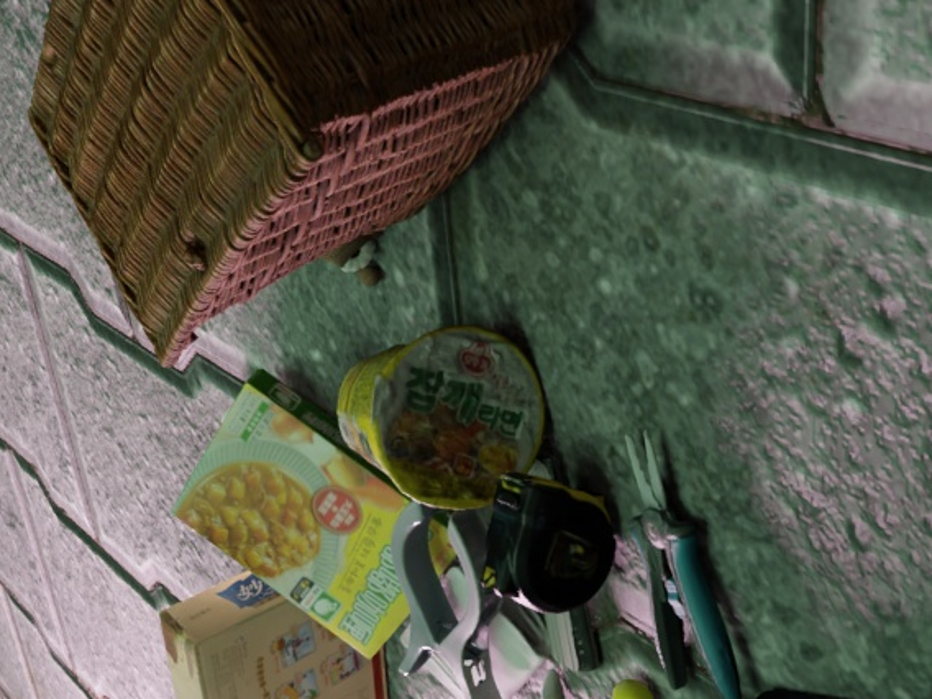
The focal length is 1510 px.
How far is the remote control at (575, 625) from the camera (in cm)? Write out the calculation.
Opposite edges: (535, 464), (588, 672)
Real size parallel to the image plane: about 12.2 cm
Size in pixels = sqrt((588 - 535)^2 + (672 - 464)^2) = 215 px
Depth = focal length * real size / size in pixels = 1510 * 12.2 / 215 = 85.7 cm
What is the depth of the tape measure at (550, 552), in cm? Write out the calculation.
Opposite edges: (549, 479), (549, 613)
Real size parallel to the image plane: about 7.1 cm
Size in pixels = 613 - 479 = 134 px
Depth = focal length * real size / size in pixels = 1510 * 7.1 / 134 = 80.0 cm
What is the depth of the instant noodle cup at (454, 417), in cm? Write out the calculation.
Opposite edges: (336, 412), (547, 412)
Real size parallel to the image plane: about 11.8 cm
Size in pixels = 547 - 336 = 211 px
Depth = focal length * real size / size in pixels = 1510 * 11.8 / 211 = 84.4 cm
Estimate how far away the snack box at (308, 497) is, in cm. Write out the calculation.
Opposite edges: (198, 460), (409, 615)
Real size parallel to the image plane: about 16.8 cm
Size in pixels = sqrt((409 - 198)^2 + (615 - 460)^2) = 262 px
Depth = focal length * real size / size in pixels = 1510 * 16.8 / 262 = 96.8 cm
